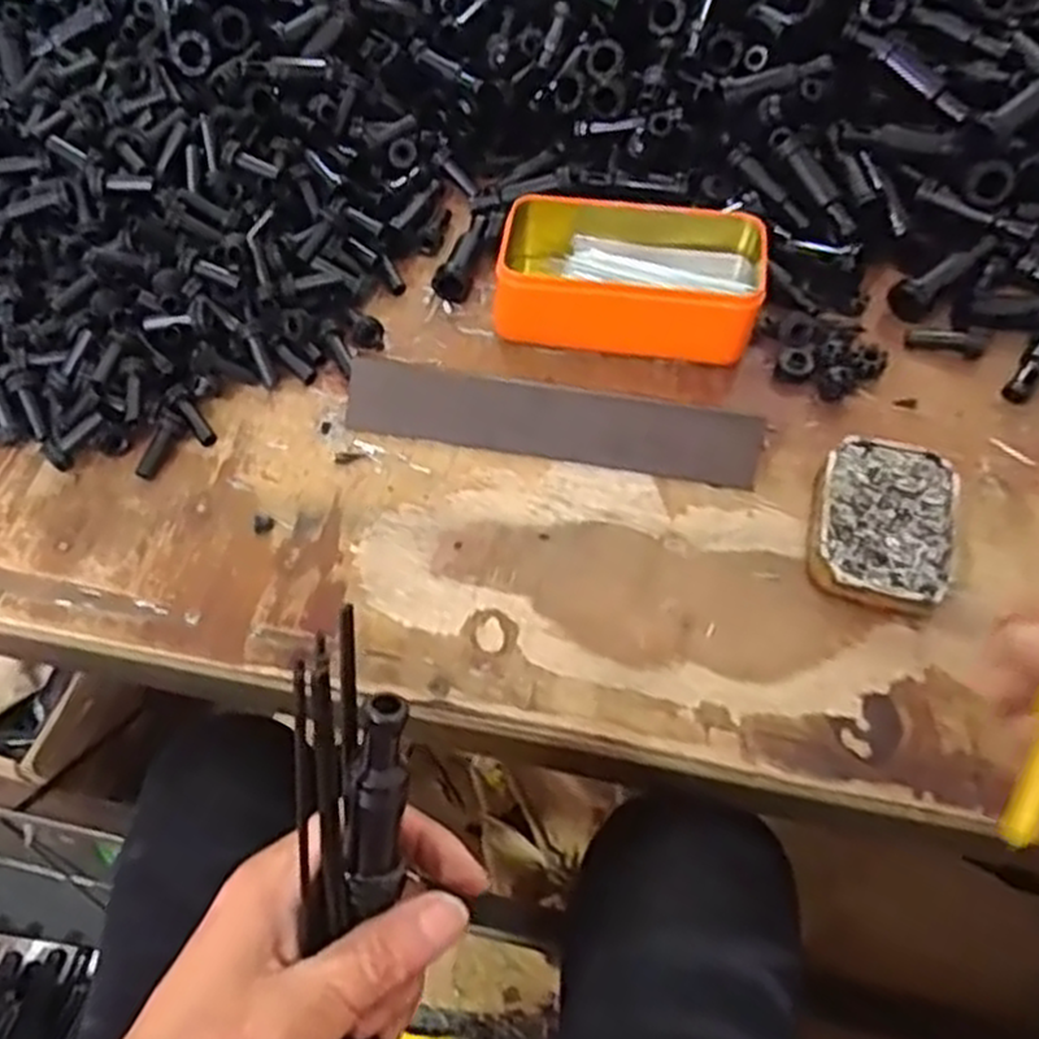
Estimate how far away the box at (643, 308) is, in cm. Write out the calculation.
Endpoints: (494, 267), (767, 292)
Real size ≈ 15.9 cm
Size in the image = √((767 − 494)² + (292 − 267)²) = 274 px
Focal length ≈ 920 px
Distance = focal length × real size / size in the image = 920 × 15.9 / 274 = 53.4 cm
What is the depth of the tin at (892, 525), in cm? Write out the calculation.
Endpoints: (885, 440), (885, 609)
Real size ≈ 8.2 cm
Size in the image = 609 − 440 = 169 px
Distance = focal length × real size / size in the image = 920 × 8.2 / 169 = 44.6 cm
